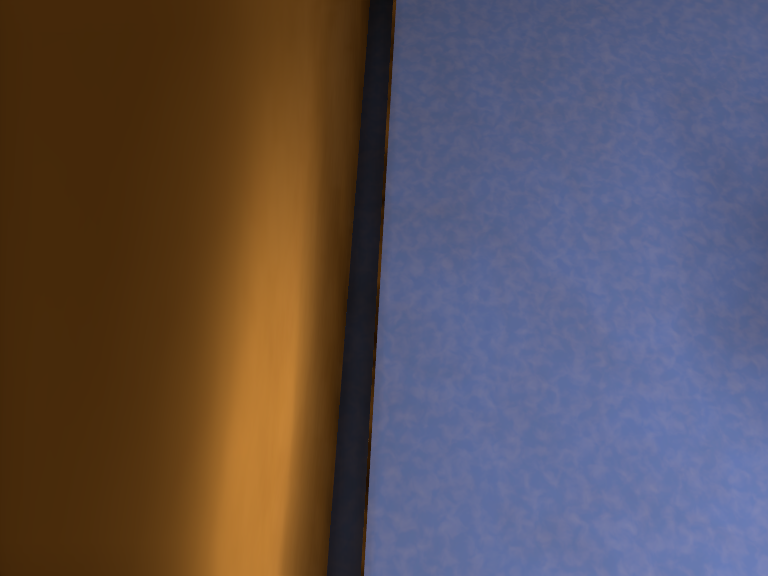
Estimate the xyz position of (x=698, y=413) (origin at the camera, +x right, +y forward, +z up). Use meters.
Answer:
(1.034, 2.187, -0.412)

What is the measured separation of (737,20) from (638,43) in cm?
48.2

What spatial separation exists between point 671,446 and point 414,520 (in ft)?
2.831

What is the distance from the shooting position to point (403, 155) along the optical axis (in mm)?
2560

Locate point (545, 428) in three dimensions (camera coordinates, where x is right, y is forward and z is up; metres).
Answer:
(0.522, 2.151, -0.454)

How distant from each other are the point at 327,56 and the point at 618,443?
1619 millimetres

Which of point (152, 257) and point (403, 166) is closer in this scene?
point (152, 257)

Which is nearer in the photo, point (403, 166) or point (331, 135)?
point (331, 135)

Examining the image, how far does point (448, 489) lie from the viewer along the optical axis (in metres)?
2.064

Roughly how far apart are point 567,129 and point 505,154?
0.935 ft

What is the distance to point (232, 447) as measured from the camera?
49.2 centimetres

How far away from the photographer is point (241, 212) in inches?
18.77

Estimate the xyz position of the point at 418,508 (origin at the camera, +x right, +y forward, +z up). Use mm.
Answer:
(106, 2038, -675)

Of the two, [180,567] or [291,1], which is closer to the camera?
[180,567]

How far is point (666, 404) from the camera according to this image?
7.205 ft

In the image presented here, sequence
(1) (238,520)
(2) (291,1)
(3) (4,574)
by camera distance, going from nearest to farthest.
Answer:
(3) (4,574) < (1) (238,520) < (2) (291,1)

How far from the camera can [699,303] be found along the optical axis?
2.348 metres

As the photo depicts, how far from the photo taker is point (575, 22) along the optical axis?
2.866 meters

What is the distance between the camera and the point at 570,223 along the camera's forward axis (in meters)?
2.462

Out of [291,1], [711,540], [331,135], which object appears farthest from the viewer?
[711,540]

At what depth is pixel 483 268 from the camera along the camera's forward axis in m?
2.376

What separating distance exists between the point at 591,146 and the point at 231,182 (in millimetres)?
2400

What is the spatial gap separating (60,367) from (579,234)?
7.835 ft
